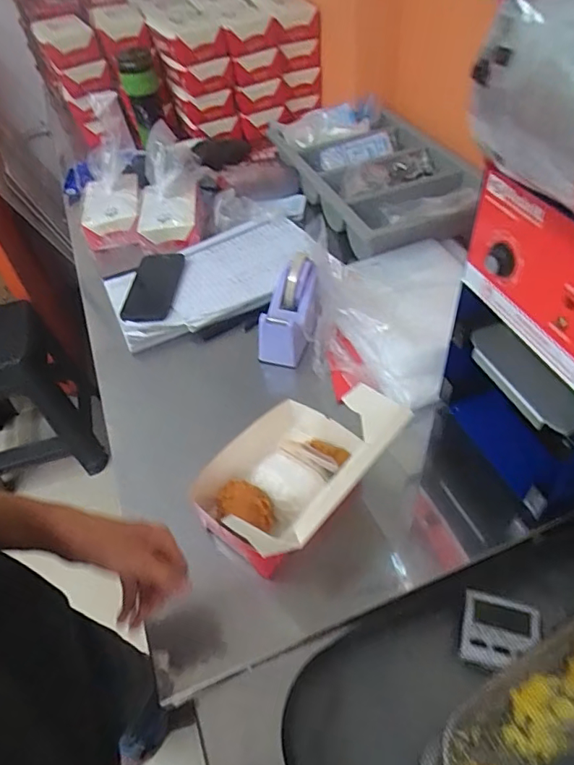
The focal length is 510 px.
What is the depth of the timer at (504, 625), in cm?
48.3
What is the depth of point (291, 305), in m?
0.750
